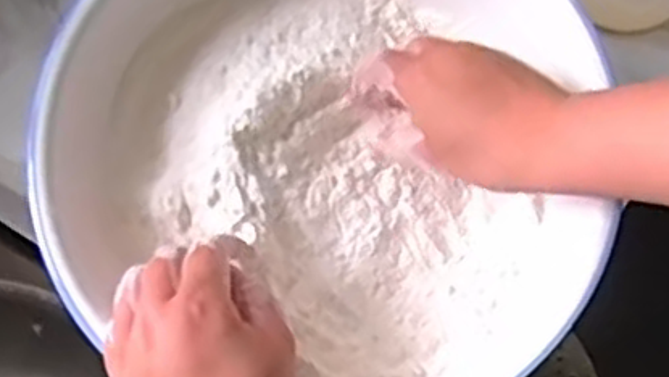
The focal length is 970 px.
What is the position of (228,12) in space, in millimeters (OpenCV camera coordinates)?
(-70, -117, 647)

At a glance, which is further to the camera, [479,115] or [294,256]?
[294,256]

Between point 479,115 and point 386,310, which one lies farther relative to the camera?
point 386,310

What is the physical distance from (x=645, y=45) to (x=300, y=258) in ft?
0.940

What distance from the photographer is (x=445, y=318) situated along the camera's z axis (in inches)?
22.70

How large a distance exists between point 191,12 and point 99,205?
0.536 feet

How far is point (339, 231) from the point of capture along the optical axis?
1.954 ft

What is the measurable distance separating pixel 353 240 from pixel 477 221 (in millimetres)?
80

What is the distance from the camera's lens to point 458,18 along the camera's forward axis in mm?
627

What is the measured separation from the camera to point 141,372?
18.68 inches

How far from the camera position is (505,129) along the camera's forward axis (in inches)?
19.50

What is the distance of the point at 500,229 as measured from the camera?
60.3cm

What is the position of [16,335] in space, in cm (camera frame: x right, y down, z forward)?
(-25.0, 11.7, 77.2)

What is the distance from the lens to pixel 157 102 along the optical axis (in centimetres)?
62.1

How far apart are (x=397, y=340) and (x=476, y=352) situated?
48mm

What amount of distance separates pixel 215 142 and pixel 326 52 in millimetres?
95

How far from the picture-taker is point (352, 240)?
0.596 m

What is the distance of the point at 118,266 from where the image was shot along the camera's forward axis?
54.9 centimetres

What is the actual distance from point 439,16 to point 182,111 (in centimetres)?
17.8

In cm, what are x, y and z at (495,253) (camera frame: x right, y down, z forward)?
(10.0, 4.0, 60.0)
